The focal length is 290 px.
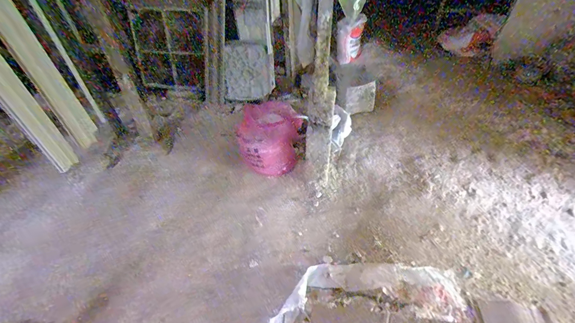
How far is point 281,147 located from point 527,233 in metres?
1.407

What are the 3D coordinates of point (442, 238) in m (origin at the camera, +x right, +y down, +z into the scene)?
(0.804, 0.403, 1.500)

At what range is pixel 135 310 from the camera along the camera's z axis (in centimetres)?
127.7

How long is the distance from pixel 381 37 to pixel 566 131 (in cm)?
146.2

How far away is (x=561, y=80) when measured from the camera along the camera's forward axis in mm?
2027

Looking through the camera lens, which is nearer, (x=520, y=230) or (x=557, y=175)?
(x=520, y=230)

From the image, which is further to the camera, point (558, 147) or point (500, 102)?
point (500, 102)

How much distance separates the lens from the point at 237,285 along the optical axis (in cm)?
136.8

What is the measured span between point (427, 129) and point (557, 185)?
0.790 meters

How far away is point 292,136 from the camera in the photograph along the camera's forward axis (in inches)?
68.10

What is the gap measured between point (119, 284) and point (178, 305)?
30.3cm

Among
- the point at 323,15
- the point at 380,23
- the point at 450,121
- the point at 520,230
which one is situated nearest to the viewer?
the point at 323,15

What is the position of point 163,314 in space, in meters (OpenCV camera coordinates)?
(-0.548, 0.680, 1.278)

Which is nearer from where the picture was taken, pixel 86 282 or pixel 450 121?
pixel 86 282

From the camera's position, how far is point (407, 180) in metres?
1.768

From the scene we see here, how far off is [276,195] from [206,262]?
1.790 ft

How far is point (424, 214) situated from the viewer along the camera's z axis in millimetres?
1607

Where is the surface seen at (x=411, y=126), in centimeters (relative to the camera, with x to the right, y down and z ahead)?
(90.8, -25.9, 211.7)

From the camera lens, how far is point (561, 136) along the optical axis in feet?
6.269

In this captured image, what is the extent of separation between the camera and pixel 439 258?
142.4 centimetres

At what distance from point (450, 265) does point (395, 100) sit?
4.495 ft

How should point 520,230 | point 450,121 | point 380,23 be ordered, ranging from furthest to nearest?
point 380,23 → point 450,121 → point 520,230

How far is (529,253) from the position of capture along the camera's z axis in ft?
4.769
